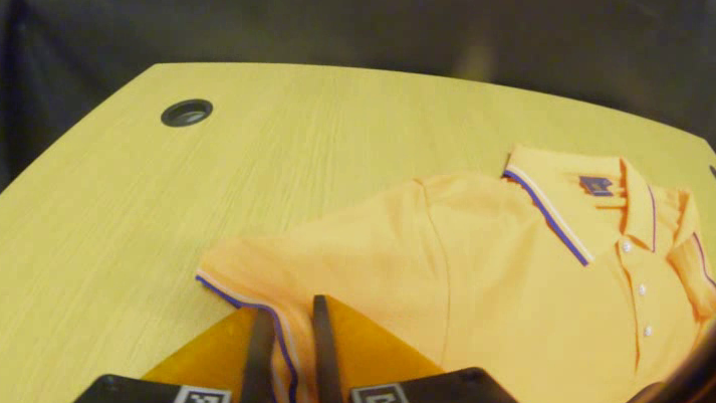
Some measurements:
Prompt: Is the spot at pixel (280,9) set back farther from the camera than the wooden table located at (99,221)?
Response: yes

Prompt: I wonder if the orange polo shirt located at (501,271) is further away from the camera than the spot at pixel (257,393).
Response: yes

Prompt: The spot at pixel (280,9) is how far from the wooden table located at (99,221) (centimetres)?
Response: 36.3 centimetres

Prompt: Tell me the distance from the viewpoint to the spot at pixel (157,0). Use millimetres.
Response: 318 millimetres

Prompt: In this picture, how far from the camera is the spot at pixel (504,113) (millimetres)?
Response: 345 millimetres

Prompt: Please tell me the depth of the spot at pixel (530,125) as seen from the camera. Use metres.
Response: 0.332 metres

